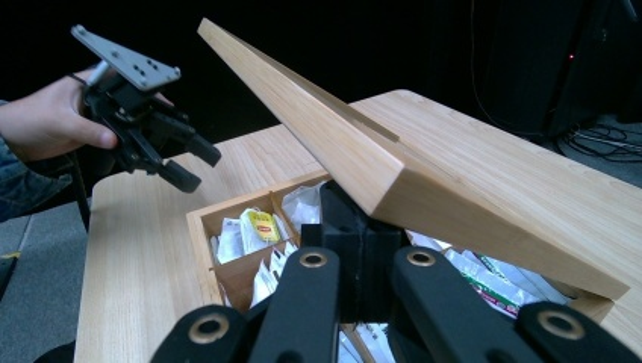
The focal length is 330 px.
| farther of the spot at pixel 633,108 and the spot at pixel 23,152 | spot at pixel 633,108 |
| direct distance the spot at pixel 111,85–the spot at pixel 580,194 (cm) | 52.1 |
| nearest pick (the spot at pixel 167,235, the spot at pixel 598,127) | spot at pixel 167,235 |
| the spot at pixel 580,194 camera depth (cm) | 38.3 |
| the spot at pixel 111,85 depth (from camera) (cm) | 31.1 |
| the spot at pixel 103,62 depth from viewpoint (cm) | 30.6 |
